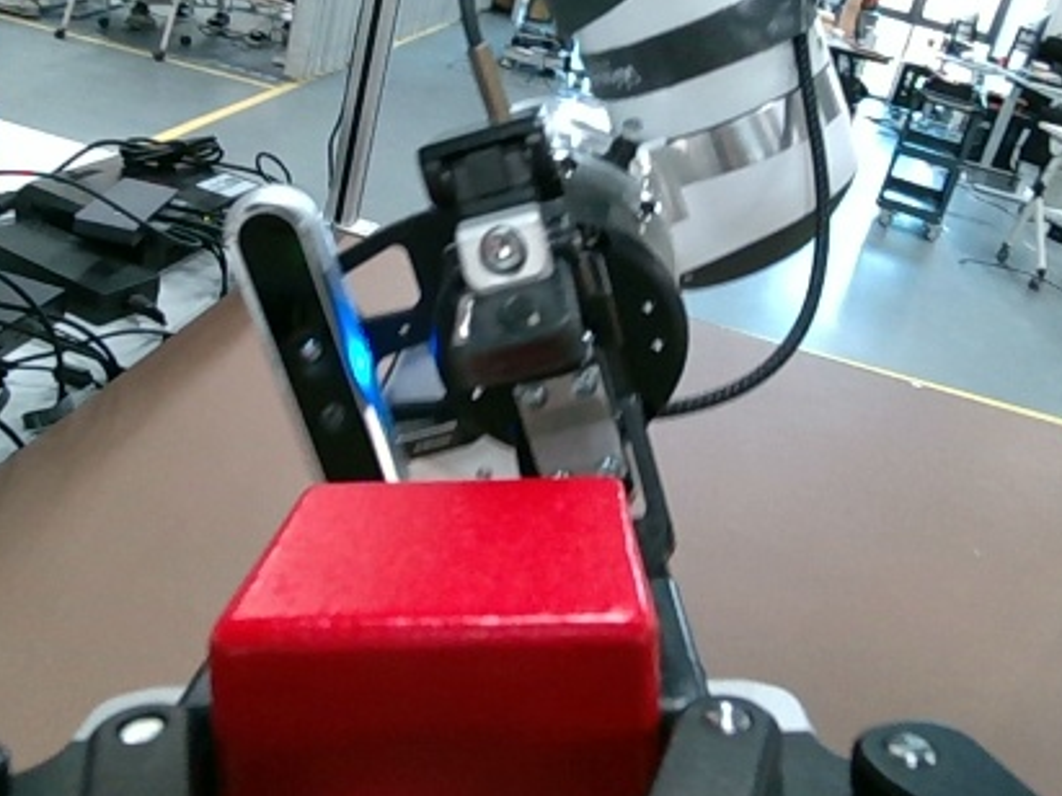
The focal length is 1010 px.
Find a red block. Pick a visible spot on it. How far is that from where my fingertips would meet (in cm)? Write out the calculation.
Where the fingertips would meet: pixel (464, 632), depth ≈ 16.4 cm
Red block: pixel (435, 649), depth ≈ 11.8 cm
Forward = object depth - fingertip depth = 11.8 - 16.4 = -4.6 cm
Right of the fingertips ≈ -0.1 cm
Down from the fingertips ≈ -1.5 cm
Straight-line distance = √(forward² + right² + down²) = √((-4.6)² + (-0.1)² + (-1.5)²) = 4.8 cm
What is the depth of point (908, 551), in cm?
96.1
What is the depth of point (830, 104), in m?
0.418
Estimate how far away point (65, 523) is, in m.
0.724
